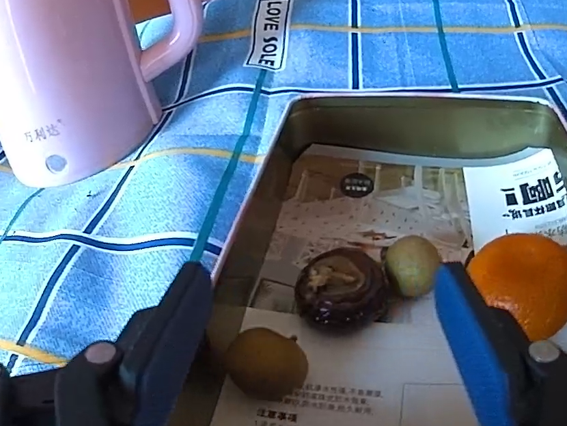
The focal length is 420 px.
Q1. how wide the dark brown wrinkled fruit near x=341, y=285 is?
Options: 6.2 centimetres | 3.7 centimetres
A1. 3.7 centimetres

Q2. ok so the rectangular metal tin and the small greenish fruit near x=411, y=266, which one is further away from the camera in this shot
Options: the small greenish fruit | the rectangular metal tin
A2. the rectangular metal tin

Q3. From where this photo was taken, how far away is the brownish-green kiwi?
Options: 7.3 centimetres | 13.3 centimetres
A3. 13.3 centimetres

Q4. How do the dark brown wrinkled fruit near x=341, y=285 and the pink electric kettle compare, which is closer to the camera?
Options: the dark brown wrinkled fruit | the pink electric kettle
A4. the dark brown wrinkled fruit

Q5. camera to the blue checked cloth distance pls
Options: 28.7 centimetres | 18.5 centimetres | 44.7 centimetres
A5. 18.5 centimetres

